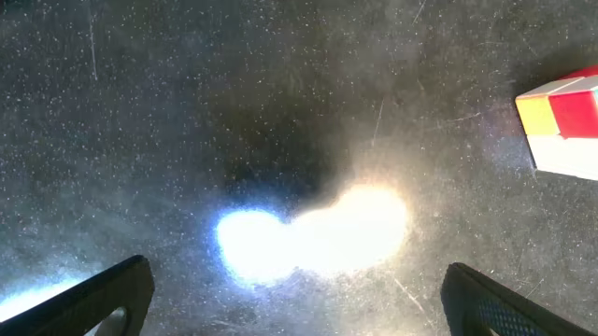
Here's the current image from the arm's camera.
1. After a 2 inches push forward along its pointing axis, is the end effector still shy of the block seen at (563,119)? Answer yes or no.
Yes
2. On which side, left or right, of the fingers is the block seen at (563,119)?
Right
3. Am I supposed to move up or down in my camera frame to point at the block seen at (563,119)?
Up
